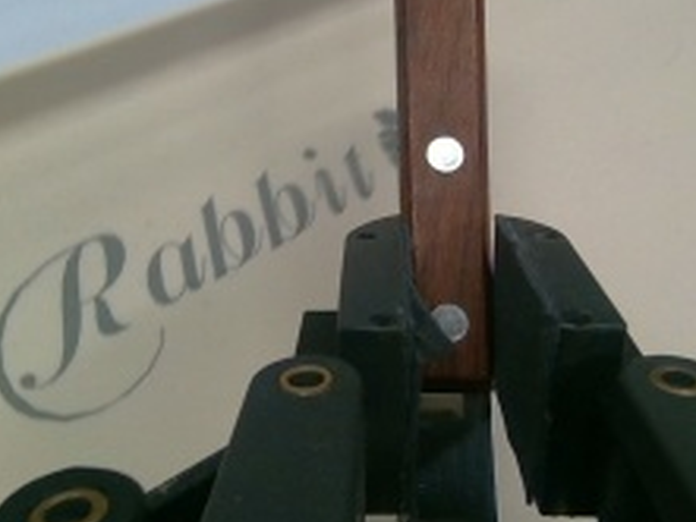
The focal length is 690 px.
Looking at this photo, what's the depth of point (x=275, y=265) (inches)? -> Point (x=275, y=265) sits about 5.5 in away.
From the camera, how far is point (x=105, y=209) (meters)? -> I'd estimate 0.139 m.
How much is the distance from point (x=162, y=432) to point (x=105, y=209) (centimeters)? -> ~4.7 cm
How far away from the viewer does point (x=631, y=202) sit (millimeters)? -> 165 mm or so.
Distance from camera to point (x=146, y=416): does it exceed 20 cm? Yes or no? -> No
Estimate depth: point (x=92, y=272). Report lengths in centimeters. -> The camera is 13.2 cm from point (x=92, y=272).
